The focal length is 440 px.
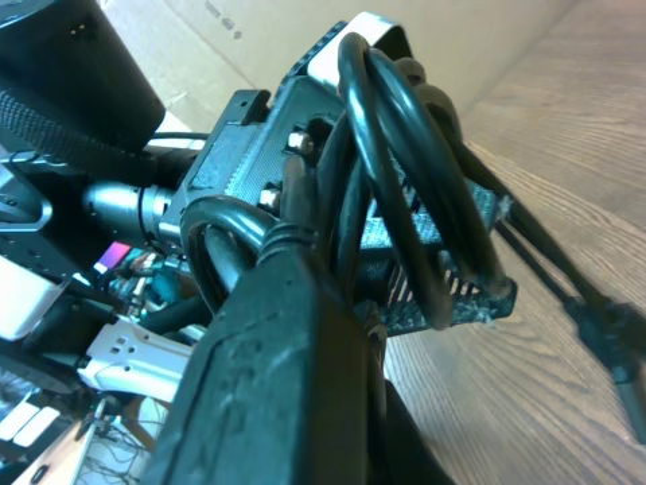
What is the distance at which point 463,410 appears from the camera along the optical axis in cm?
47.9

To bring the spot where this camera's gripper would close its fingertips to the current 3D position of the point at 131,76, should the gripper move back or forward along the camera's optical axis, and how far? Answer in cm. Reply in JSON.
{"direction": "forward", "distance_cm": 9.2}

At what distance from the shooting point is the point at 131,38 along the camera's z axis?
84.0 cm

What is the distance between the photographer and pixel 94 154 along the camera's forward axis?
0.605ft

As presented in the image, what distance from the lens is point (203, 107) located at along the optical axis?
2.963 ft

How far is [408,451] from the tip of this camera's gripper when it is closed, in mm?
32

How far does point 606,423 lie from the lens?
35.8cm

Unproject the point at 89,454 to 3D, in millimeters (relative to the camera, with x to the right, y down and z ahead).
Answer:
(-750, 685, 1477)

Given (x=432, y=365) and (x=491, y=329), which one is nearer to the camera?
(x=491, y=329)

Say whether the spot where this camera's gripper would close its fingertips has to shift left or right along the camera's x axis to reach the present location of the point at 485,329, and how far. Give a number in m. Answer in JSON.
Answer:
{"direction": "right", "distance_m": 0.192}

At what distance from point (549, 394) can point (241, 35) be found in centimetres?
80.4

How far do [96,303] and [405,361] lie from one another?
0.383 m

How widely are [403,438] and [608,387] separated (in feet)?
1.343

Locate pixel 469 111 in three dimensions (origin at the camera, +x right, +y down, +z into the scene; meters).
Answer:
(0.317, -0.284, 0.917)

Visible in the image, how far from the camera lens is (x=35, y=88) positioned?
0.538 feet

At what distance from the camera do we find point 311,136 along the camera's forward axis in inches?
5.45

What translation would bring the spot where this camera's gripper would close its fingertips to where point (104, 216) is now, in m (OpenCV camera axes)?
(-0.113, -0.047, 0.124)

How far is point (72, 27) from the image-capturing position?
0.164 meters

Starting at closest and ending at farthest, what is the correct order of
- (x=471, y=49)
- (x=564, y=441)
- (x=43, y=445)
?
(x=564, y=441)
(x=471, y=49)
(x=43, y=445)

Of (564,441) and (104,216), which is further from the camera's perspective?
(564,441)

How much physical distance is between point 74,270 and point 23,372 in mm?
247

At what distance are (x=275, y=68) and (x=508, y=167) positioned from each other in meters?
0.499

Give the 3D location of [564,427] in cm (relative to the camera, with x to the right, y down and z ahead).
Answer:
(22.3, 17.1, 38.4)

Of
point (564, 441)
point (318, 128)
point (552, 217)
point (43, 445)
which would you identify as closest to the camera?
point (318, 128)

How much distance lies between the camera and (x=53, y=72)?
164mm

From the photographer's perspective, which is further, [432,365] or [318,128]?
[432,365]

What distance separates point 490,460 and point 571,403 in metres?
0.098
